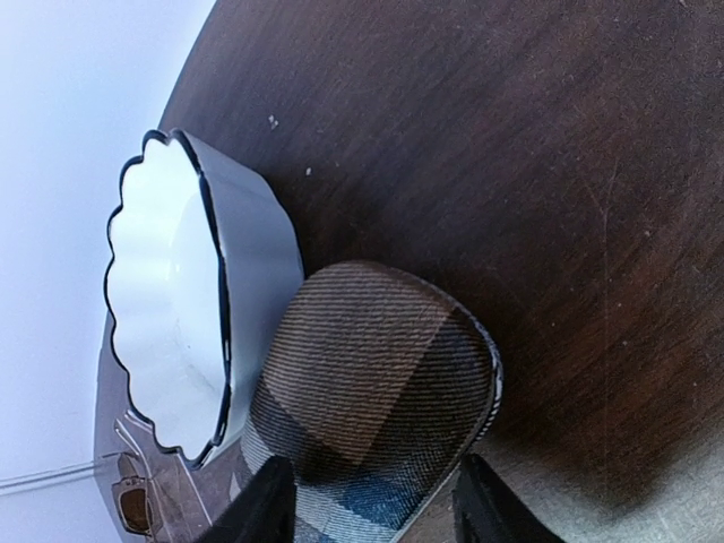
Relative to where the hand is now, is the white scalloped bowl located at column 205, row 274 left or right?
left
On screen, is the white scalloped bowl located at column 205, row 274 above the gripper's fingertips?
yes
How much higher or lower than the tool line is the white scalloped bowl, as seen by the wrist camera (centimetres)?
1.3 up
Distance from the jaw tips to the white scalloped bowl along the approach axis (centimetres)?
10.0
